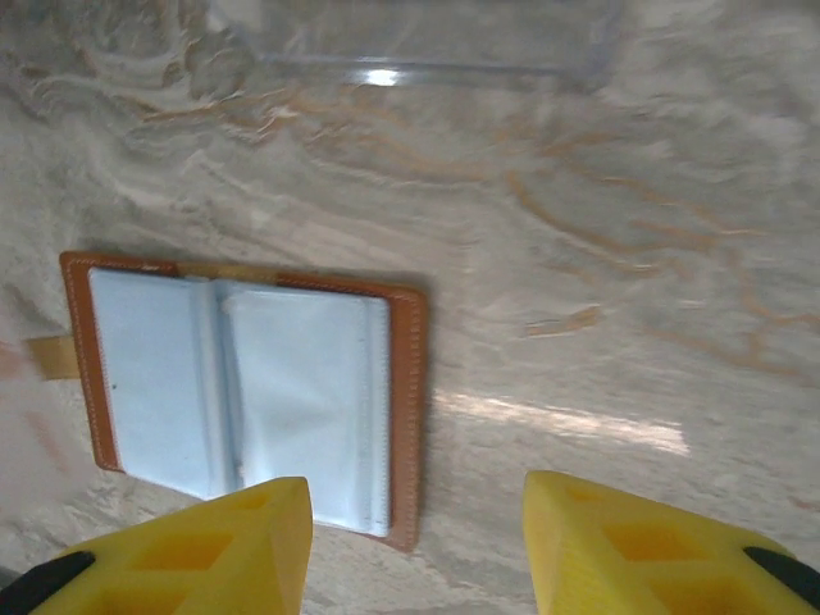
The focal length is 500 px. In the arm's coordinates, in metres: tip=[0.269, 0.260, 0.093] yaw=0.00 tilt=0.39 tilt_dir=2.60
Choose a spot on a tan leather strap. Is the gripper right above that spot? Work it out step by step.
Tan leather strap: at (53, 352)
Spot straight below the gripper: (495, 356)
Offset right in the image ≈ -0.207 m
Offset up in the image ≈ -0.017 m
Image right, in the arm's axes = (cos(yaw), sin(yaw)) = (cos(0.00), sin(0.00)) = (1.000, 0.000)
Image up, in the arm's axes = (-sin(yaw), cos(yaw)) = (0.000, 1.000)
Move = offset right × image right + offset up × image up = -0.207 × (1.000, 0.000) + (-0.017) × (0.000, 1.000) = (-0.207, -0.017) m
Goal = tip + move = (0.269, 0.260) + (-0.207, -0.017) = (0.062, 0.243) m
Distance to move = √((-0.207)² + (-0.017)²) = 0.208 m
Lined up (within 0.02 m)? 0.208 ≥ 0.02, so no
